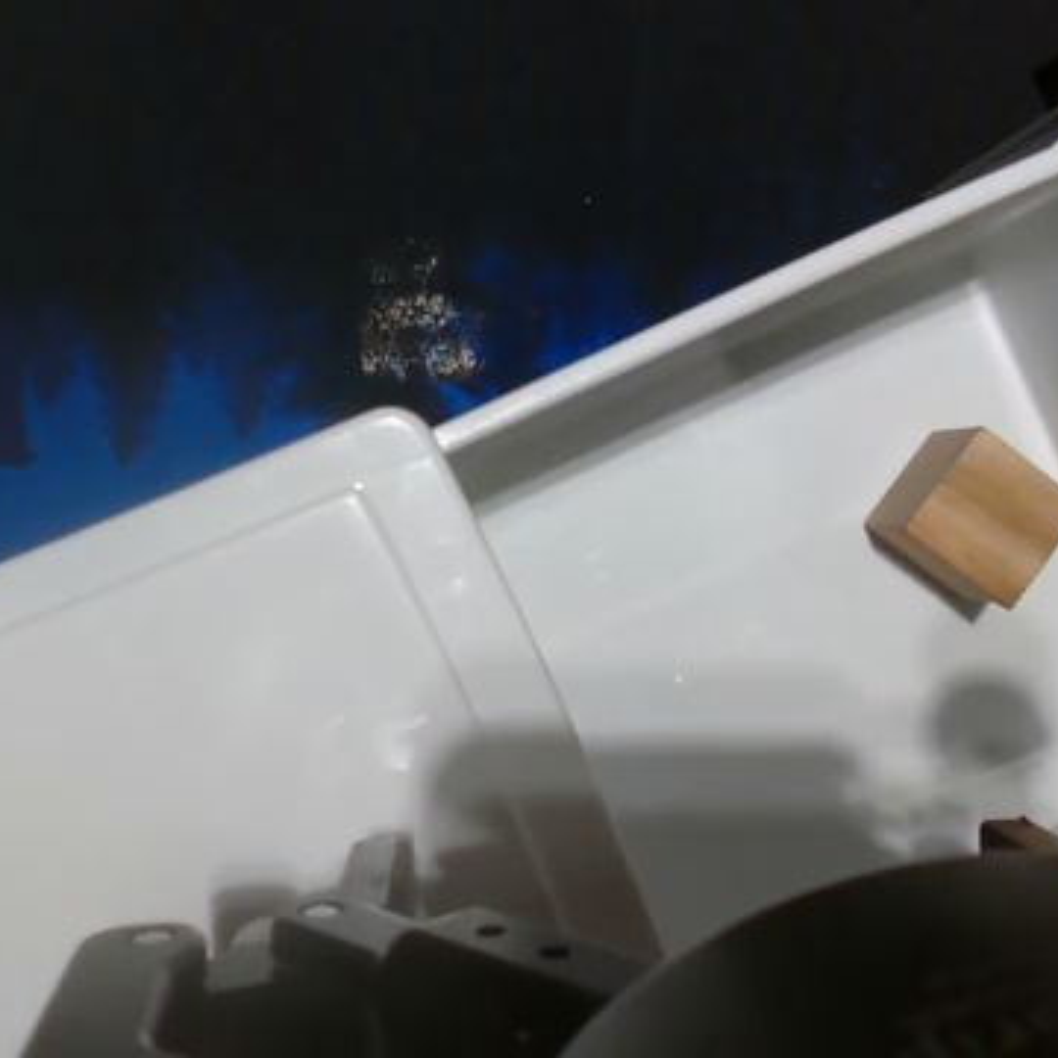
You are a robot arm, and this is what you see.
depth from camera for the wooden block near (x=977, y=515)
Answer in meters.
0.296 meters
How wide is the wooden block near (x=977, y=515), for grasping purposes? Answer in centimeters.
3.8 centimeters
